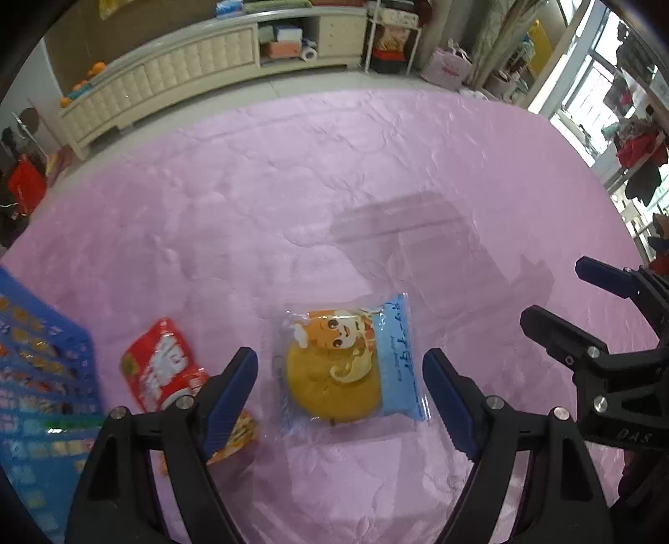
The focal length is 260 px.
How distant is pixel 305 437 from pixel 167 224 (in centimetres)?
17.0

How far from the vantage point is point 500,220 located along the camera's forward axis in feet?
0.602

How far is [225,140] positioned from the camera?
19.7cm

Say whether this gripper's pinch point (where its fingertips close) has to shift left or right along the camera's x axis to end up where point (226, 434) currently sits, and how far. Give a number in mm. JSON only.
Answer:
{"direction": "left", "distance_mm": 39}

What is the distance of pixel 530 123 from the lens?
29.4cm

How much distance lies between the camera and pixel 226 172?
0.179 metres

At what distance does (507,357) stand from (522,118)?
43.1 cm

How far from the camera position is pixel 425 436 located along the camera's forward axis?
0.122 meters

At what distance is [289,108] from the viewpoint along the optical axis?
221 millimetres

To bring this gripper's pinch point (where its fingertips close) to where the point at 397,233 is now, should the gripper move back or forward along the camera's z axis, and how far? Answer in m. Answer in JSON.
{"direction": "forward", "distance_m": 0.037}

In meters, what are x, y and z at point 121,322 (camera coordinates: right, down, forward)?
(-0.149, 0.029, 0.131)

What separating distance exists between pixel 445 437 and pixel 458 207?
0.541 feet

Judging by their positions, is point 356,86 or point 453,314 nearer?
point 453,314

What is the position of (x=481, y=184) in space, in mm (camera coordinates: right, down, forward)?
(131, -88, 195)

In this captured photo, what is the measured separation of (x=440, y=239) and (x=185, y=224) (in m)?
0.182

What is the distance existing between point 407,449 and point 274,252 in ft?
0.466

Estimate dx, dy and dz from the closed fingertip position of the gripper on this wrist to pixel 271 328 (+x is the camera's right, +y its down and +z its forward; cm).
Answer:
(-3.6, -0.8, 0.9)

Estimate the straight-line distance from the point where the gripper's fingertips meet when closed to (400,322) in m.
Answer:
0.037

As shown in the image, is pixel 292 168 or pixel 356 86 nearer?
pixel 292 168

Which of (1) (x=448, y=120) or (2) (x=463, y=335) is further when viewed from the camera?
(1) (x=448, y=120)

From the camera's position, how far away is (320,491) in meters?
0.107

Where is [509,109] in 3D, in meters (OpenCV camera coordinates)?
(0.304, -0.303, 0.298)

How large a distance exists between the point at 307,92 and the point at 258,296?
3.930ft

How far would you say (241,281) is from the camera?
14.6 centimetres

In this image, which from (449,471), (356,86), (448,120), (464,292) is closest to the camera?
(449,471)

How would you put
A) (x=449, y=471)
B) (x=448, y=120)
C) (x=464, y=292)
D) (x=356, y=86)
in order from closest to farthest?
(x=449, y=471) → (x=464, y=292) → (x=448, y=120) → (x=356, y=86)

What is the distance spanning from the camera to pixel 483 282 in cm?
16.0
